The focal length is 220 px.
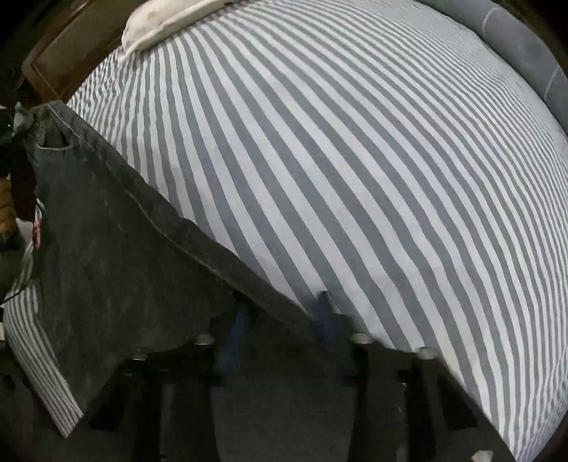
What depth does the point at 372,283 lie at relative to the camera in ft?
0.354

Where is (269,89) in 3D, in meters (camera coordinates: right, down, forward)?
(-0.011, -0.122, 0.146)

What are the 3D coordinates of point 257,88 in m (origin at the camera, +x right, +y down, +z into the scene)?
(-0.022, -0.127, 0.148)

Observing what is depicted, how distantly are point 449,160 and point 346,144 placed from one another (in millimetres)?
77

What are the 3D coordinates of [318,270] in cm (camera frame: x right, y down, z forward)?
(1.8, 1.6, 11.4)

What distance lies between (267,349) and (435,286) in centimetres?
10.1

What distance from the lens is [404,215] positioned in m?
0.111

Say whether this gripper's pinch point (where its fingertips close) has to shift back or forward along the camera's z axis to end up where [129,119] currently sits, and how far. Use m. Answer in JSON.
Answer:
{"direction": "forward", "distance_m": 0.048}

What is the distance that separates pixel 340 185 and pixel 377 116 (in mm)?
66

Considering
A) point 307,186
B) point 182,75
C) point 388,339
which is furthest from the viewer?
point 182,75

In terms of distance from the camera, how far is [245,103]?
146mm

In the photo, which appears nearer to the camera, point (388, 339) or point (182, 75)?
point (388, 339)

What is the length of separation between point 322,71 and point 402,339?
20.5 cm

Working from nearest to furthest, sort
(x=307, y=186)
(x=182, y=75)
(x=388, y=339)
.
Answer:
(x=388, y=339) < (x=307, y=186) < (x=182, y=75)

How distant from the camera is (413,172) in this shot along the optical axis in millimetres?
115

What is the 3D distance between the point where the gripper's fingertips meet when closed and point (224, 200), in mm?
72

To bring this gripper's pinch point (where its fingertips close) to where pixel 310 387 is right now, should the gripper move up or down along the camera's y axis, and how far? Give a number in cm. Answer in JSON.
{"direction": "down", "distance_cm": 4.2}

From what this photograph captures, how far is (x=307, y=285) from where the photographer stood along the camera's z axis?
0.373 feet

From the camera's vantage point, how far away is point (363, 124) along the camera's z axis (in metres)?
0.126

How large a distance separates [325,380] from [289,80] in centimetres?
21.3

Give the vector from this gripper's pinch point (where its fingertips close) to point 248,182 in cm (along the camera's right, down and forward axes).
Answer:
(-2.3, -7.3, 0.1)

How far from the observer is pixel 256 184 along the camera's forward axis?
12.9 cm

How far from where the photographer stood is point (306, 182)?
0.125 meters

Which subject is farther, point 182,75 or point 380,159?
point 182,75

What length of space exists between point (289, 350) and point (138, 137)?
0.225 m

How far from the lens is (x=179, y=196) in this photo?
13.8 cm
